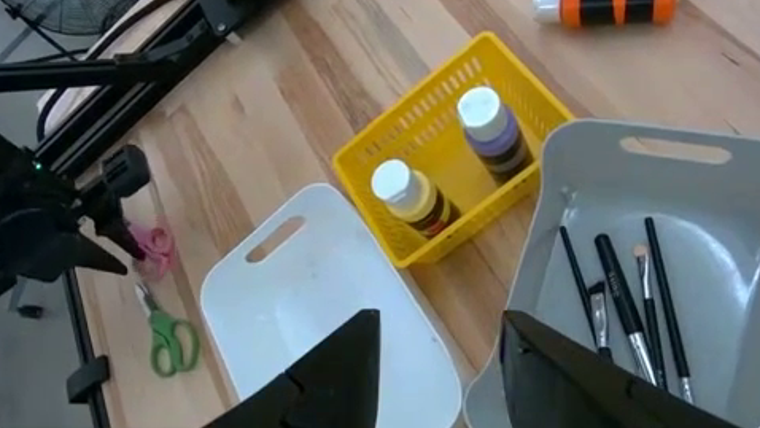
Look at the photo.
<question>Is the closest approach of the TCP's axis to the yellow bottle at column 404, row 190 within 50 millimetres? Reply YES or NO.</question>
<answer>YES</answer>
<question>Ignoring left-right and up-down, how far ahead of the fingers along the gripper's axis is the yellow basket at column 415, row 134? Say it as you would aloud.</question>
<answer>three hundred twenty-seven millimetres</answer>
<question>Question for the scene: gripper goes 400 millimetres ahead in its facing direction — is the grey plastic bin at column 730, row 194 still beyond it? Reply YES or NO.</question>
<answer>NO</answer>
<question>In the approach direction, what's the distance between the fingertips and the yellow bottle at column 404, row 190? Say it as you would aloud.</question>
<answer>two hundred seventeen millimetres</answer>
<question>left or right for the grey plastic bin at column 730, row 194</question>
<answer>right</answer>
